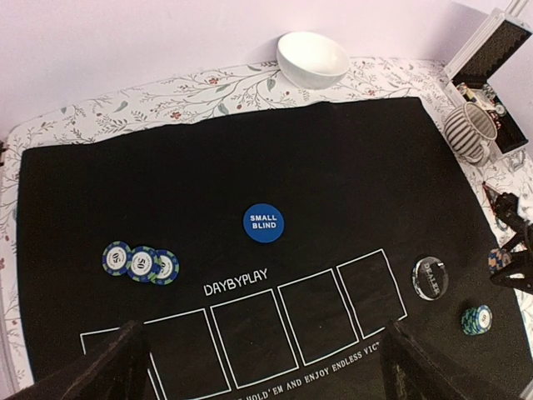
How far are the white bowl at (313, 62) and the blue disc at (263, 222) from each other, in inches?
11.7 inches
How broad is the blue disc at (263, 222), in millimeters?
48 millimeters
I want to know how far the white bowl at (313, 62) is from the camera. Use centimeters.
44.5 centimeters
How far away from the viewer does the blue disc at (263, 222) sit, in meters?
0.334 meters
